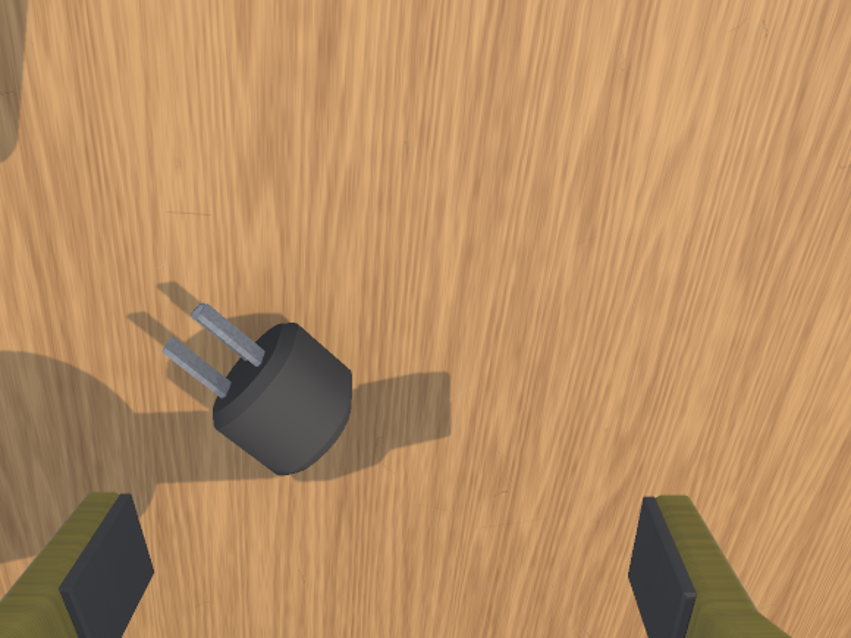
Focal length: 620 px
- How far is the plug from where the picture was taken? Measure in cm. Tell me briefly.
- Depth: 14.4 cm.
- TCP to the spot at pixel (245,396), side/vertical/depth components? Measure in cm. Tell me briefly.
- Shift 3.4 cm to the left, 2.0 cm up and 2.3 cm forward.
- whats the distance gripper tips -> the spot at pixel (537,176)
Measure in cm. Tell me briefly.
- The fingertips are 9.7 cm from the spot at pixel (537,176).
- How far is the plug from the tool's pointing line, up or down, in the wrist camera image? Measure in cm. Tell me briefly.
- About 2.1 cm up.
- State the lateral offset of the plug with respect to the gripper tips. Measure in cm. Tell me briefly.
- Close to 2.8 cm to the left.
